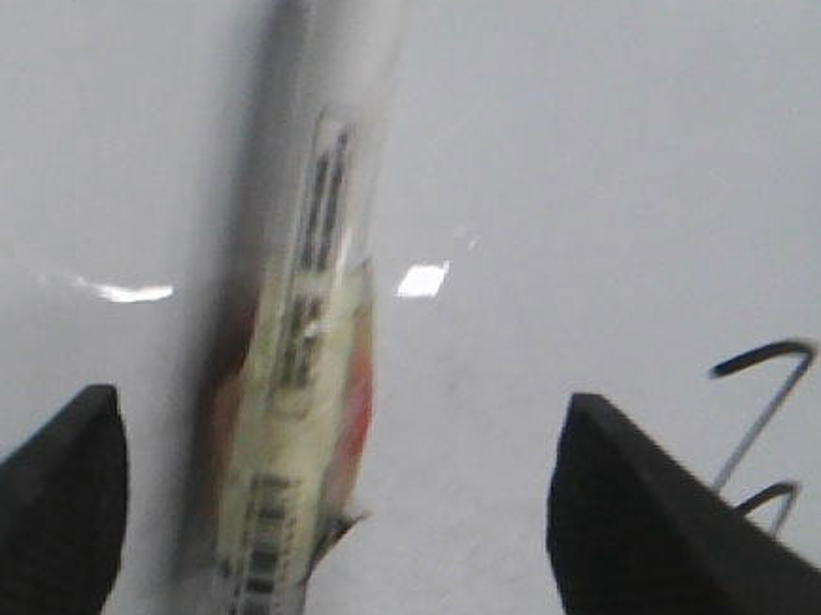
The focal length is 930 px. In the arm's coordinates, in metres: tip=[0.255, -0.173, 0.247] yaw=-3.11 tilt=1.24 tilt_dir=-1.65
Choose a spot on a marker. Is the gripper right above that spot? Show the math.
Marker: pixel (329, 208)
Where the gripper would land: (263, 588)
Offset right in the picture ≈ -0.006 m, after correcting for the viewing angle (in raw pixels, the point is right of the landing spot)
Offset up in the picture ≈ 0.033 m
Picture right, in the arm's axes = (cos(yaw), sin(yaw)) = (cos(-3.11), sin(-3.11)) = (-1.000, -0.032)
Picture up, in the arm's axes = (-sin(yaw), cos(yaw)) = (0.032, -1.000)
Move = offset right × picture right + offset up × picture up = -0.006 × (-1.000, -0.032) + 0.033 × (0.032, -1.000) = (0.007, -0.033) m
Target = tip + move = (0.255, -0.173) + (0.007, -0.033) = (0.262, -0.206) m
Length of the move = √(0.007² + (-0.033)²) = 0.034 m
Lined up (within 0.02 m)? 0.034 ≥ 0.02, so no
